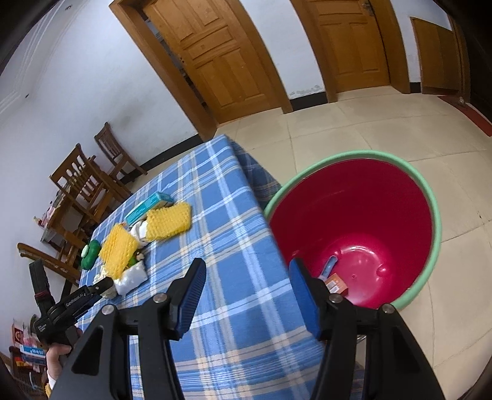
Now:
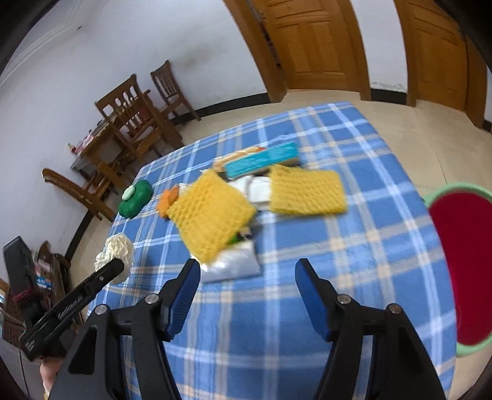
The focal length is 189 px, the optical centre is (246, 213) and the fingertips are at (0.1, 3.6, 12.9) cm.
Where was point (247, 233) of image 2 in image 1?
[141, 258]
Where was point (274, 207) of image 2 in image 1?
[148, 237]
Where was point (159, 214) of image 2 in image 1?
[102, 260]
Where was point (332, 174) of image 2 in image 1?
[182, 205]
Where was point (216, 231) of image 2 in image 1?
[119, 259]
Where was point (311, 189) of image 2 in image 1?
[168, 220]
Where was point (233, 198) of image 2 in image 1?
[127, 238]
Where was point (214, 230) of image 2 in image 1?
[118, 259]
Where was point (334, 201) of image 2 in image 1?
[178, 224]
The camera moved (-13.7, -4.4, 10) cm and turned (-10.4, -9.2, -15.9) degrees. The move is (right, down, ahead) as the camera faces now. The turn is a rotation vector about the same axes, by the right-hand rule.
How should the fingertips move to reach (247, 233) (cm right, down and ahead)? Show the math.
Match in image 1: (141, 258)
Lens distortion: too large to triangulate
Depth ≈ 20.2 cm
Right of the camera ≈ 0.0 cm
Down from the camera ≈ 2.0 cm
From the fingertips = (right, down, depth) - fingertips = (0.0, 2.0, 20.2) - (0.1, 3.6, 12.9) = (-0.1, -1.6, 7.3) cm
Between the fingers? no
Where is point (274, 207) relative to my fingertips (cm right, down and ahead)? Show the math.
Match in image 1: (148, 237)
Lens distortion: too large to triangulate
Depth ≈ 18.6 cm
Right of the camera = (x - centre x) × depth / focal length = (274 - 246) × 18.6 / 189 = 2.8 cm
Down from the camera = (y - centre y) × depth / focal length = (207 - 213) × 18.6 / 189 = -0.6 cm
From the fingertips = (right, down, depth) - fingertips = (2.8, -0.6, 18.6) - (0.1, 3.6, 12.9) = (2.7, -4.2, 5.7) cm
Between the fingers? no
